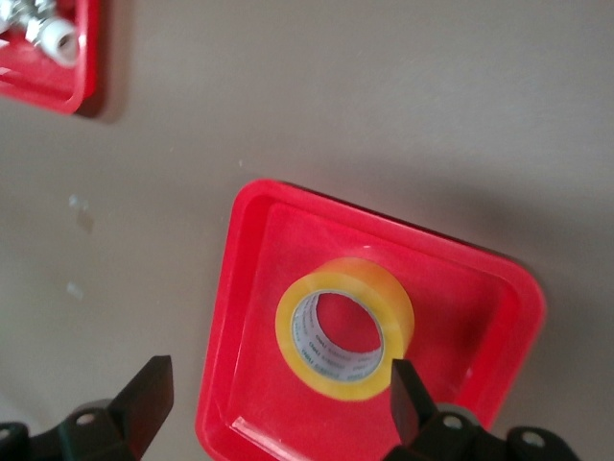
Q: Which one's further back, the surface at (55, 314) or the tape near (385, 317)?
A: surface at (55, 314)
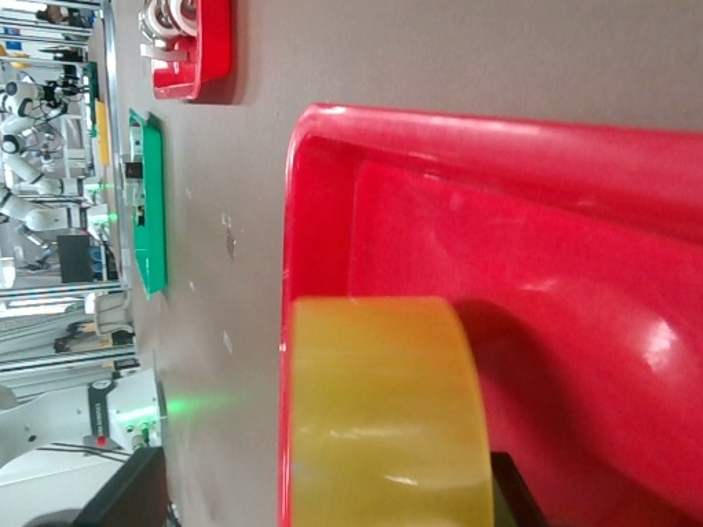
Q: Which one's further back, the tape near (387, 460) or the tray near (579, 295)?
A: tray
